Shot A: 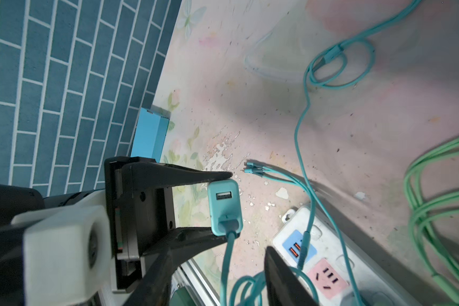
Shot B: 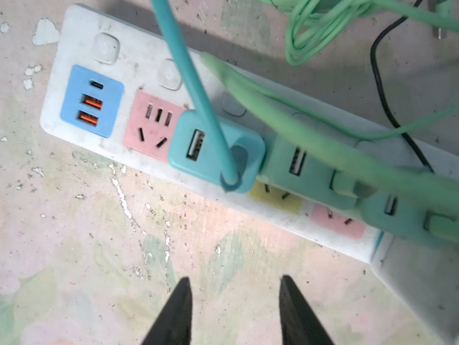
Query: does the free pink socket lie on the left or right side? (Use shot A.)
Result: right
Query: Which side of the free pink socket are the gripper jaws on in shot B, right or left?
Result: right
